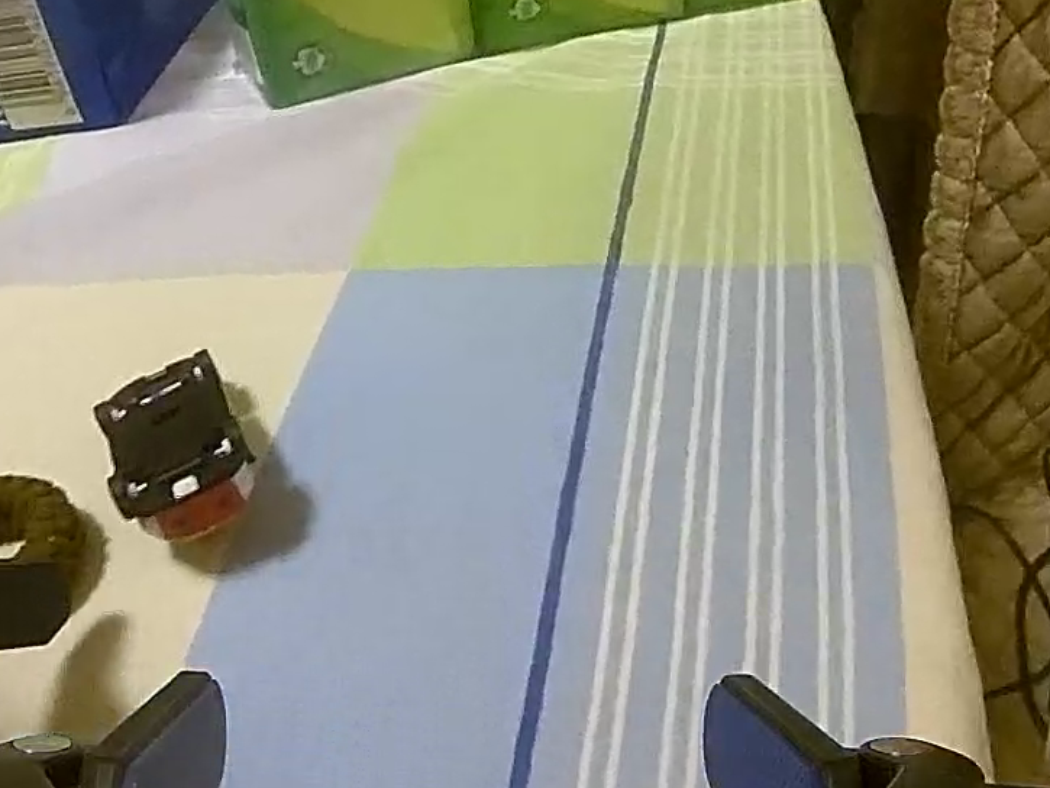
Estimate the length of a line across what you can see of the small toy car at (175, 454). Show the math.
Real size ≈ 3.3 cm
Edges: (108, 483), (239, 428)
Size in the image = √((239 - 108)² + (483 - 428)²) = 142 px
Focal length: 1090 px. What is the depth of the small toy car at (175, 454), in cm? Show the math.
Distance = focal length · real size / size in the image = 1090 · 3.3 / 142 = 25.3 cm
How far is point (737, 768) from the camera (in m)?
0.121
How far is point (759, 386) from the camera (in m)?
0.256
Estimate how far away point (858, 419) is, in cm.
24.5
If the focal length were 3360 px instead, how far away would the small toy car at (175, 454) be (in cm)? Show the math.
Distance = focal length · real size / size in the image = 3360 · 3.3 / 142 = 78.1 cm
